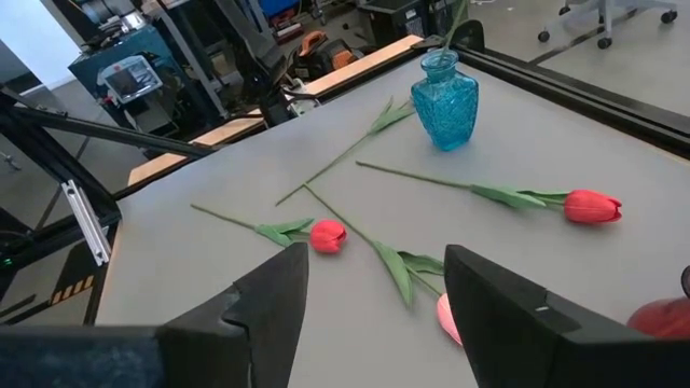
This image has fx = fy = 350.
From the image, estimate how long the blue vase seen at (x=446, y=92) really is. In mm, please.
Best guess, 128 millimeters.
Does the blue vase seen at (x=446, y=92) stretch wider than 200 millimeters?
nope
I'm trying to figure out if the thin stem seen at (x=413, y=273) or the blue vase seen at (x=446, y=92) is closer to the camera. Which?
The thin stem is in front.
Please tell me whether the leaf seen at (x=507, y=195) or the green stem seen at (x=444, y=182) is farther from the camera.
The green stem is more distant.
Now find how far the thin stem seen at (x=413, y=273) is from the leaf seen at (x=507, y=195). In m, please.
I'd say 0.135 meters.
